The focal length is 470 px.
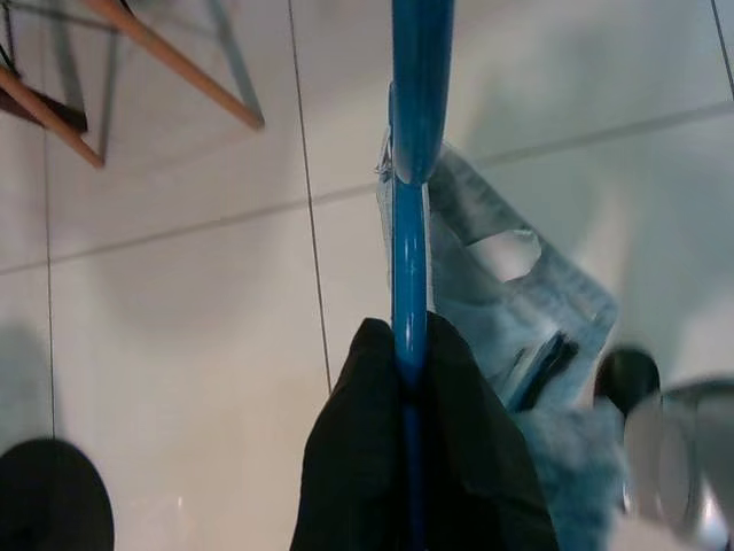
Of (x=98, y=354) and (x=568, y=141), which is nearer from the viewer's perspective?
(x=568, y=141)

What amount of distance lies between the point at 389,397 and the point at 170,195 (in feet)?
2.859

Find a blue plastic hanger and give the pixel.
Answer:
(410, 219)

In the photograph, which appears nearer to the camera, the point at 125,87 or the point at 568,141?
the point at 568,141

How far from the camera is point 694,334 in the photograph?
21.66 inches

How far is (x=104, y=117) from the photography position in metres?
0.898

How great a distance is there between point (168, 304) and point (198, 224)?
0.155 meters

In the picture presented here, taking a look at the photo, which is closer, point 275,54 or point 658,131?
point 658,131

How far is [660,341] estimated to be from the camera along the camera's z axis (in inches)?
21.90

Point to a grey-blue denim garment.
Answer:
(522, 346)

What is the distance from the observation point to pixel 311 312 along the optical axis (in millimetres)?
727

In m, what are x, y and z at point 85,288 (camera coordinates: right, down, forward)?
(-0.548, 0.026, 0.900)

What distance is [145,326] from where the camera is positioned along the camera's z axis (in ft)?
2.775

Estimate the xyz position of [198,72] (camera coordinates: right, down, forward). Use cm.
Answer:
(-23.6, -27.9, 64.4)

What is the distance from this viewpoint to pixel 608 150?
0.602 m

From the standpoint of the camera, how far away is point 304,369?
2.377 ft

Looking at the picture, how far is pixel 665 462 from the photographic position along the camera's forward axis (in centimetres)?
32.9

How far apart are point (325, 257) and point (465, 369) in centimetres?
65.4

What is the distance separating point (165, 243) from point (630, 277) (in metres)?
0.743
